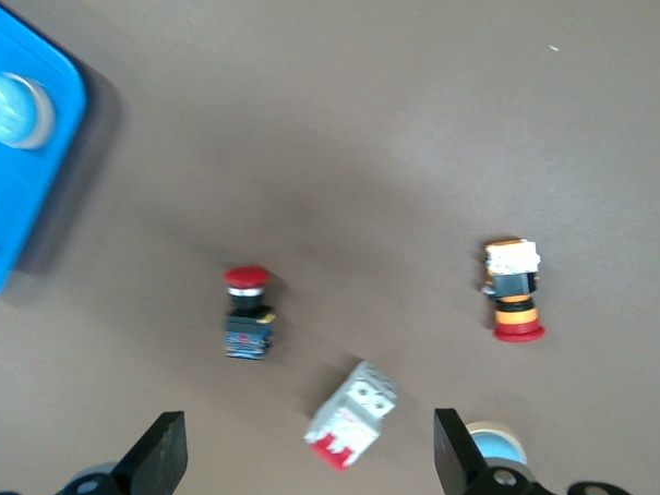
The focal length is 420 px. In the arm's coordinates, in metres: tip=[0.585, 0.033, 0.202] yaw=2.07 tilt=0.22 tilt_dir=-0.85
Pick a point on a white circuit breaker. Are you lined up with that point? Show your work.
White circuit breaker: at (346, 425)
Going straight down, the gripper lands at: (375, 292)
Error right in the picture ≈ -0.014 m
Error up in the picture ≈ -0.093 m
Picture right, in the arm's axes = (cos(yaw), sin(yaw)) = (cos(2.07), sin(2.07)) = (-0.479, 0.878)
Picture up, in the arm's axes = (-sin(yaw), cos(yaw)) = (-0.878, -0.479)
Move = error right · picture right + error up · picture up = -0.014 · (-0.479, 0.878) + (-0.093) · (-0.878, -0.479) = (0.088, 0.032) m
Target = tip + move = (0.585, 0.033) + (0.088, 0.032) = (0.673, 0.065) m
Distance to move = √(0.088² + 0.032²) = 0.094 m
Lined up (within 0.02 m)? 0.094 ≥ 0.02, so no
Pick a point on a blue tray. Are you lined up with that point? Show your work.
Blue tray: at (21, 174)
Going straight down, the gripper lands at: (375, 292)
Error right in the picture ≈ -0.349 m
Error up in the picture ≈ 0.107 m
Picture right, in the arm's axes = (cos(yaw), sin(yaw)) = (cos(2.07), sin(2.07)) = (-0.479, 0.878)
Picture up, in the arm's axes = (-sin(yaw), cos(yaw)) = (-0.878, -0.479)
Move = error right · picture right + error up · picture up = -0.349 · (-0.479, 0.878) + 0.107 · (-0.878, -0.479) = (0.073, -0.358) m
Target = tip + move = (0.585, 0.033) + (0.073, -0.358) = (0.658, -0.325) m
Distance to move = √(0.073² + (-0.358)²) = 0.365 m
Lined up (within 0.02 m)? 0.365 ≥ 0.02, so no
